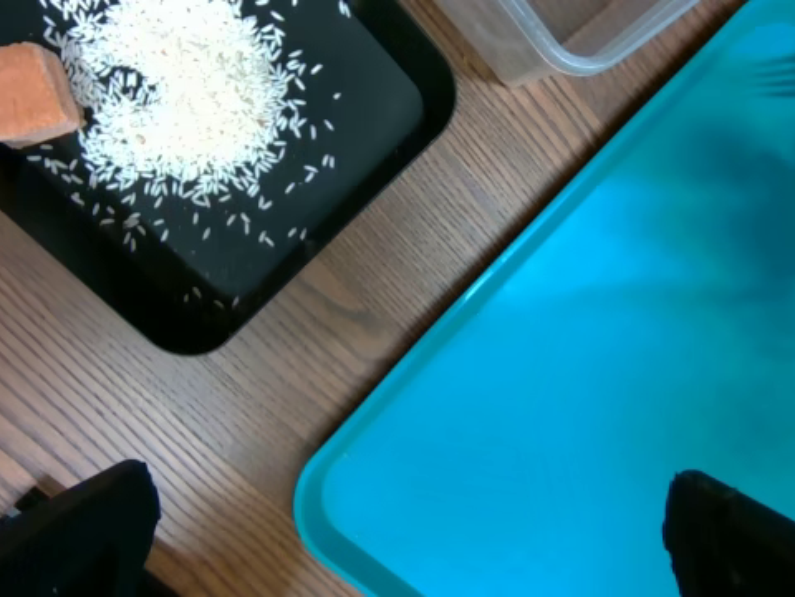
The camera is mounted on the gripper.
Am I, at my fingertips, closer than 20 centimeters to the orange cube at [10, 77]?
nope
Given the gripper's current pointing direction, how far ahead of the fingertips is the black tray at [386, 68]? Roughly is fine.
0.22 meters
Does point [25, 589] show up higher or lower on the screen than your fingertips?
lower
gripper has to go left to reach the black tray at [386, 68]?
yep
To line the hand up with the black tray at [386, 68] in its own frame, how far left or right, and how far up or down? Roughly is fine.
0.01 meters to the left, 0.06 meters up
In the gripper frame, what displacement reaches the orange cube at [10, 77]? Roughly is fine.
0.18 meters to the left, 0.06 meters up, 0.18 meters forward
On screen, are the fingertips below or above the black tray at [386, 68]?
below
